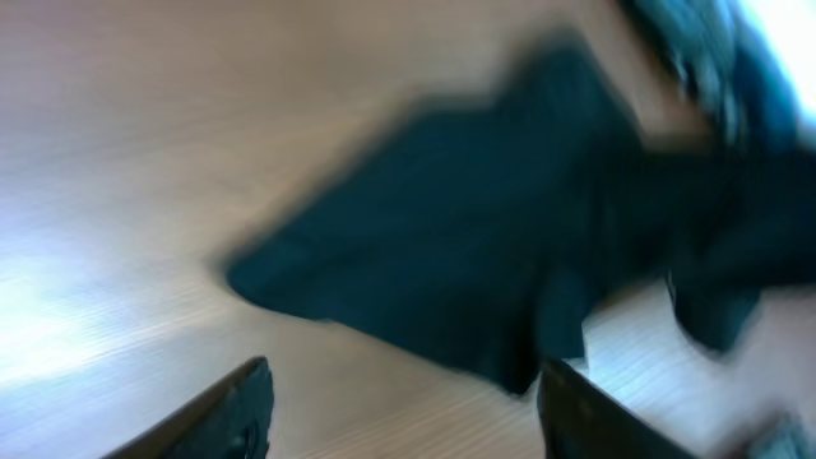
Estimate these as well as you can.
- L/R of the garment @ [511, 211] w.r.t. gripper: Right.
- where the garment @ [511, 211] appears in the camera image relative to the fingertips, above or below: Above.
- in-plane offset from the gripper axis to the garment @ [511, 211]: Right: 4.2 in, down: 3.8 in.
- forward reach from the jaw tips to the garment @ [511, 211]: 12.7 in.
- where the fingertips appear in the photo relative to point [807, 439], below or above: Above.
